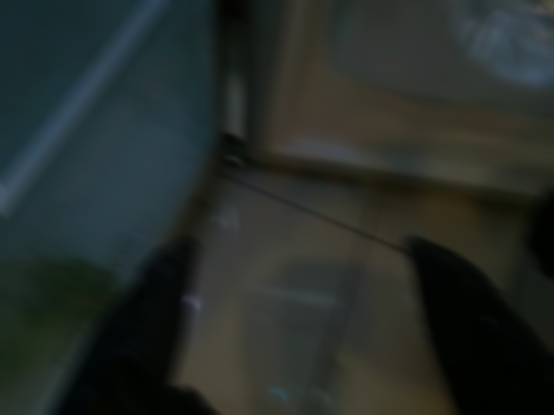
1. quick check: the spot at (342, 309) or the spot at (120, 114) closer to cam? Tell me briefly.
The spot at (120, 114), I think.
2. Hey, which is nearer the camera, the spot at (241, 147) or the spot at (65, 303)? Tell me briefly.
The nearer one is the spot at (65, 303).
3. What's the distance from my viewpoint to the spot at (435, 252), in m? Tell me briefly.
It's 0.091 metres away.
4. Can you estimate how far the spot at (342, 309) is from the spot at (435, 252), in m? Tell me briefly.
~0.424 metres
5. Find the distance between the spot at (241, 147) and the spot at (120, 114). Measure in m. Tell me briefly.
0.253 metres or so.
